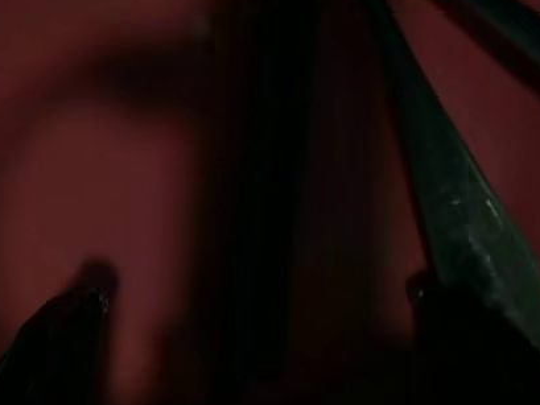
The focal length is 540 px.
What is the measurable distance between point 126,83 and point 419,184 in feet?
0.23

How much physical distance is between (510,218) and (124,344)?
0.08m

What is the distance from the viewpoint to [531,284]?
0.10 m

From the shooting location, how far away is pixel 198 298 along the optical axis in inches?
4.48

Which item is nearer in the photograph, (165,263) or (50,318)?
(50,318)

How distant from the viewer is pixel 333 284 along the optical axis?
11.3cm

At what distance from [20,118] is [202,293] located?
0.06 metres

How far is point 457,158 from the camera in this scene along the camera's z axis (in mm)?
109

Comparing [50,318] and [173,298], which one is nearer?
[50,318]

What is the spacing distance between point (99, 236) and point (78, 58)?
0.04 metres

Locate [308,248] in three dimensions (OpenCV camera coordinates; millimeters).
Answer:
(8, 10, 113)

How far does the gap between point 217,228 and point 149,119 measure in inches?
1.19

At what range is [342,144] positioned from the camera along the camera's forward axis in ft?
0.39

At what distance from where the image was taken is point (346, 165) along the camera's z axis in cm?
11.7

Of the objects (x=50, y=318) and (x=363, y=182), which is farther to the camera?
(x=363, y=182)

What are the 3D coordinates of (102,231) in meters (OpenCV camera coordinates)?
(-0.038, 0.006, 0.117)

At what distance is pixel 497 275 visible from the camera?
0.341ft

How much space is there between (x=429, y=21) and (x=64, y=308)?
98 millimetres

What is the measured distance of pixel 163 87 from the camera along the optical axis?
125 millimetres

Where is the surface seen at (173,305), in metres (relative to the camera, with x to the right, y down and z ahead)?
(-0.021, 0.022, 0.113)

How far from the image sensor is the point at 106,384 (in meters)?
0.10
